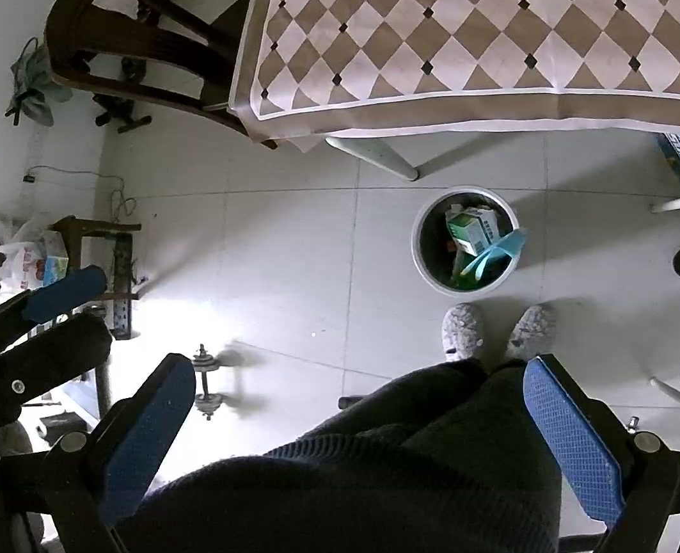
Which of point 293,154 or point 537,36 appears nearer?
point 537,36

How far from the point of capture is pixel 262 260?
58.90 inches

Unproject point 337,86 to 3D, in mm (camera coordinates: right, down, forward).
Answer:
(-5, -243, 469)

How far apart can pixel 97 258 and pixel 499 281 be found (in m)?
2.322

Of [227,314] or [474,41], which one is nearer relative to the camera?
[474,41]

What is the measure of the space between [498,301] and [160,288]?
154.4 cm

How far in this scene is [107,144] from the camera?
2106mm

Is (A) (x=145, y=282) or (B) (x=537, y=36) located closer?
(B) (x=537, y=36)

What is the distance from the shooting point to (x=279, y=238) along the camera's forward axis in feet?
4.771

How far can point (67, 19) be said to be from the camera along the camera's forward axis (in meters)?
0.708

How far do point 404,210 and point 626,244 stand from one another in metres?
0.685

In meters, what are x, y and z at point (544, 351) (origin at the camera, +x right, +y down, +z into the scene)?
(0.539, 0.211, 0.945)

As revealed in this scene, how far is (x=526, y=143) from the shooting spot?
101.3 centimetres

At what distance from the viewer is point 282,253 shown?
144.7 cm

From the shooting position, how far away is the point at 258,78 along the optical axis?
0.533m

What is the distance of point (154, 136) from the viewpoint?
1895 millimetres

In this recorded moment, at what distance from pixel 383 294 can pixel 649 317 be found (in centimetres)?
82.3
